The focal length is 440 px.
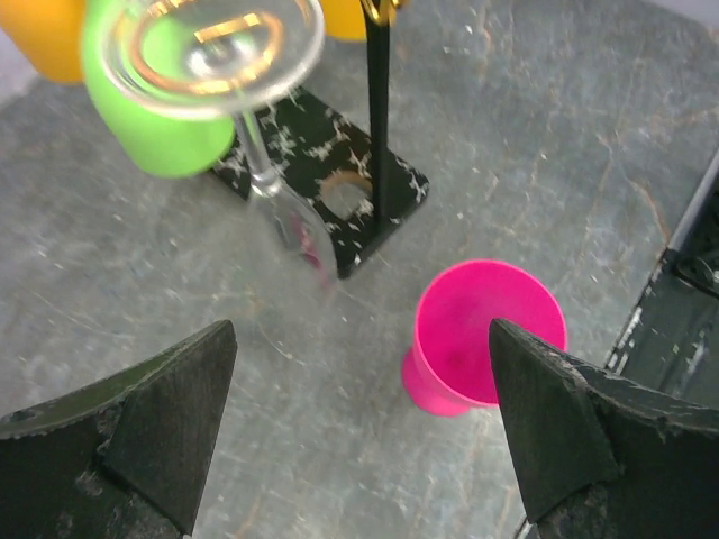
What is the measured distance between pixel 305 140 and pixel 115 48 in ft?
1.097

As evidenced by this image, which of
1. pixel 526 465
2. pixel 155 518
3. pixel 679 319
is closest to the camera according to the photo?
pixel 155 518

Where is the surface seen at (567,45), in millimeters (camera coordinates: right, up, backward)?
(252, 280, -543)

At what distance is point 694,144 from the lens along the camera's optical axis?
0.488 meters

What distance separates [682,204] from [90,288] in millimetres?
611

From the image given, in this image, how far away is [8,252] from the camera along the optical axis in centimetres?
43.9

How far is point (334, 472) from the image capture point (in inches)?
14.35

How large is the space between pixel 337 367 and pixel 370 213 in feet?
0.495

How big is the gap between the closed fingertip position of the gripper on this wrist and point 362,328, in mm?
263

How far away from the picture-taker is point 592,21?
0.559 metres

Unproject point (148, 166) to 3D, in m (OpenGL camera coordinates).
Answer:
(-0.159, 0.074, -0.317)

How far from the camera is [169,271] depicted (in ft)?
1.416

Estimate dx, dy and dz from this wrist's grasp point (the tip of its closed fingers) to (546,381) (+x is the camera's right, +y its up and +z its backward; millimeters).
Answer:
(44, -7, 49)

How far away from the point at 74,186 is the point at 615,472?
0.546 m

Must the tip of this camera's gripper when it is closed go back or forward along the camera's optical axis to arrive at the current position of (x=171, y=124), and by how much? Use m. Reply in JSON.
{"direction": "forward", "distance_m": 0.132}

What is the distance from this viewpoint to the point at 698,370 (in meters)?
0.392

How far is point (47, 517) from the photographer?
63mm

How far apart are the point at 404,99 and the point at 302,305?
273 millimetres

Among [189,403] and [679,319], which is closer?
[189,403]

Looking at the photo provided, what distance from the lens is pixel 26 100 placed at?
0.512 meters

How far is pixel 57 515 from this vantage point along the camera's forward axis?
6.5cm

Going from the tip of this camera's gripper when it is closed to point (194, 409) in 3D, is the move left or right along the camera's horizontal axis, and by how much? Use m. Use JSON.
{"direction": "left", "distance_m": 0.042}

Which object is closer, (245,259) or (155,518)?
(155,518)

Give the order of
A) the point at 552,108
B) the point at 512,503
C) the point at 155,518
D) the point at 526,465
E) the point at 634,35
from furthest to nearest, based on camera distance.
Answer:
the point at 634,35 → the point at 552,108 → the point at 512,503 → the point at 526,465 → the point at 155,518

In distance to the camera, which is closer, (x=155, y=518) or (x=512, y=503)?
(x=155, y=518)

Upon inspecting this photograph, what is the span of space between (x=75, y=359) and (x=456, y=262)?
37.0 cm

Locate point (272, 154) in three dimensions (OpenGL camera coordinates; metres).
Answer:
(-0.099, 0.120, -0.459)
